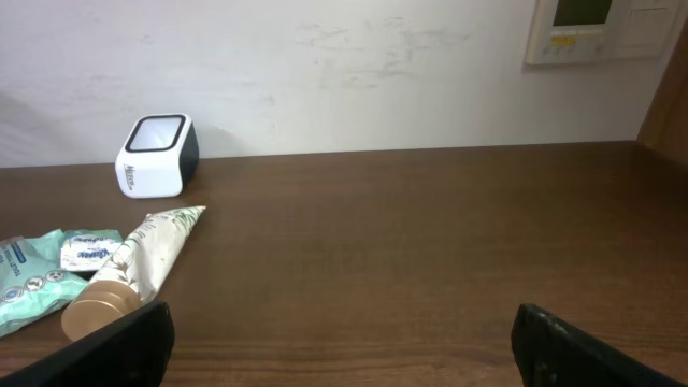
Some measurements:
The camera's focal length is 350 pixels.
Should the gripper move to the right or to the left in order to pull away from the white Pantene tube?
right
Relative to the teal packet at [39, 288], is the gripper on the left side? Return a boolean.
False
